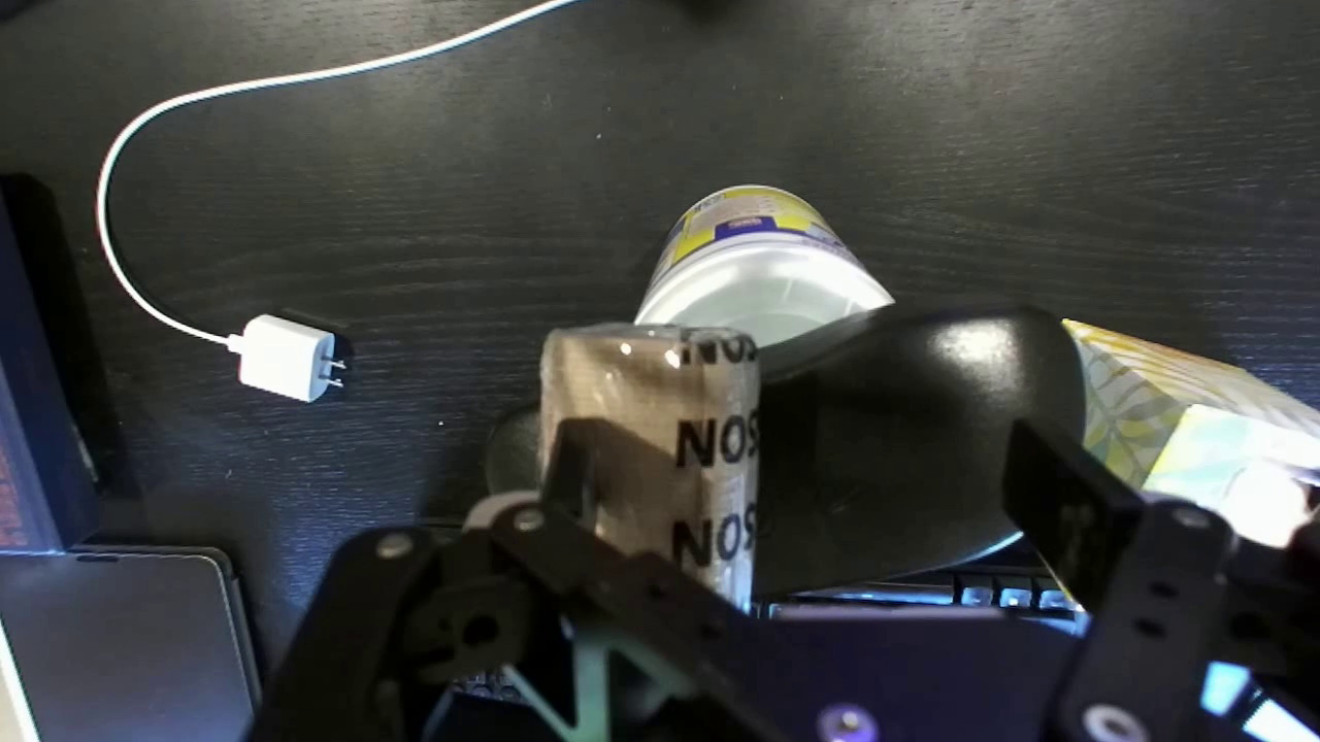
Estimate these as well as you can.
toward the white charger plug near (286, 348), the camera-relative depth direction for the tan cylindrical roll: farther
The side of the image the tan cylindrical roll must move toward to reach the white charger plug is the left.
